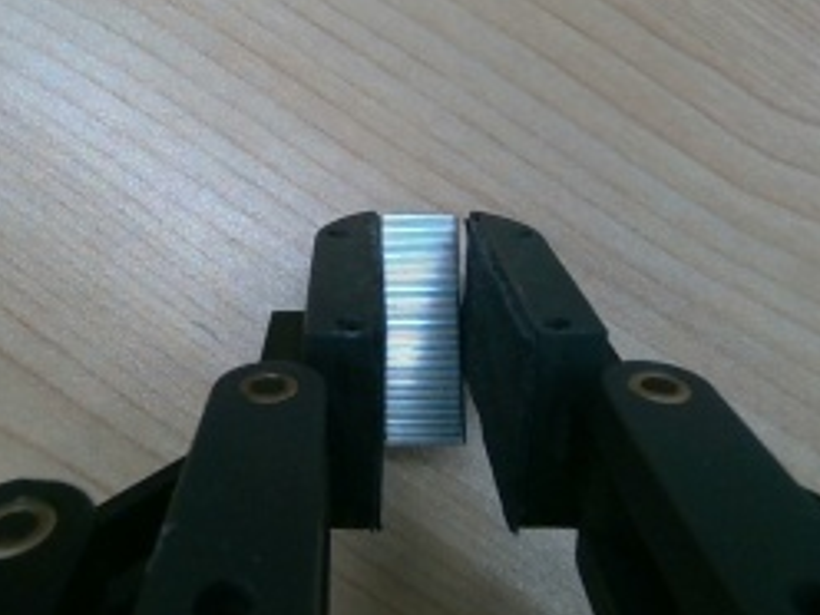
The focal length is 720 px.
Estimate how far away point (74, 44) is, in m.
0.127
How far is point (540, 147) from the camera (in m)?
0.128
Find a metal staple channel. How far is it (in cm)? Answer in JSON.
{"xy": [424, 414], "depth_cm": 9.1}
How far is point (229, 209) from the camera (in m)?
0.120
